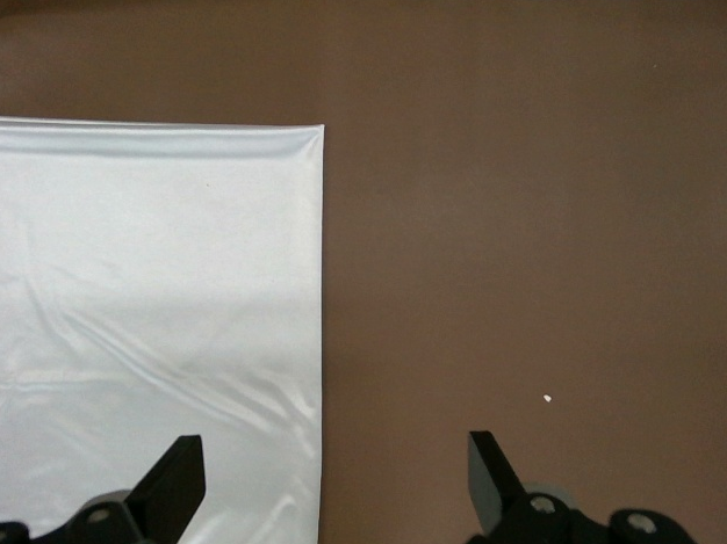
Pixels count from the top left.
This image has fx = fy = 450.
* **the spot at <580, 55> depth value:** 54 centimeters
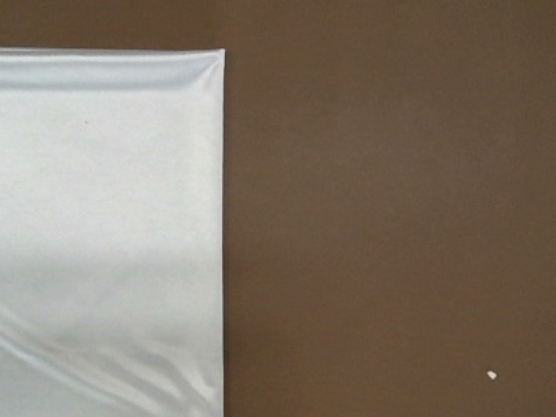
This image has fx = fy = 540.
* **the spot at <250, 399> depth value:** 55 centimeters
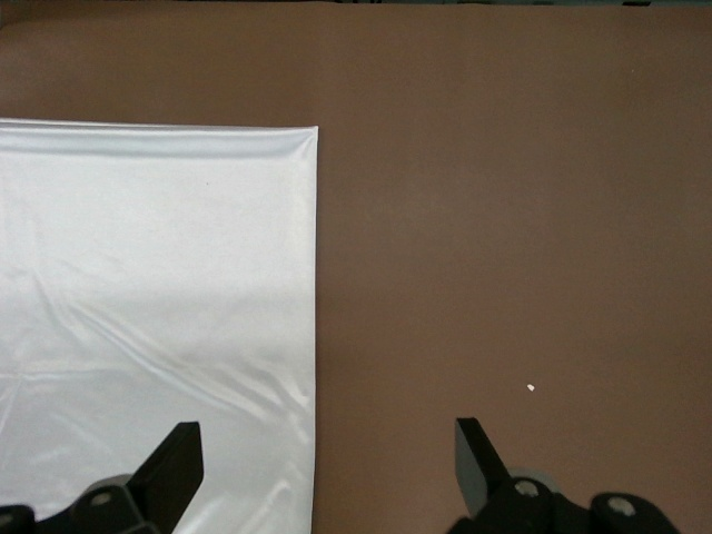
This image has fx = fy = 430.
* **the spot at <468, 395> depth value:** 55 centimeters
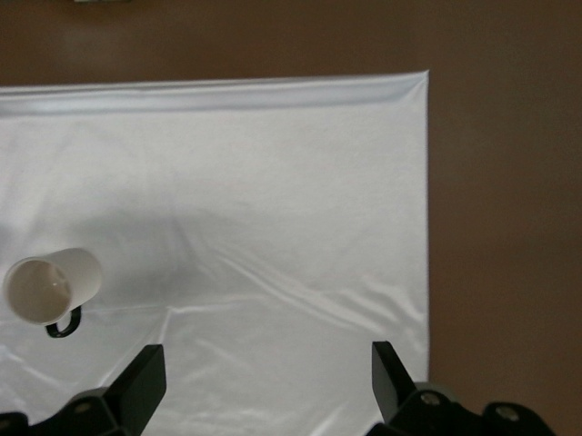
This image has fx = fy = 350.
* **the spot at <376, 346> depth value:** 14 centimeters
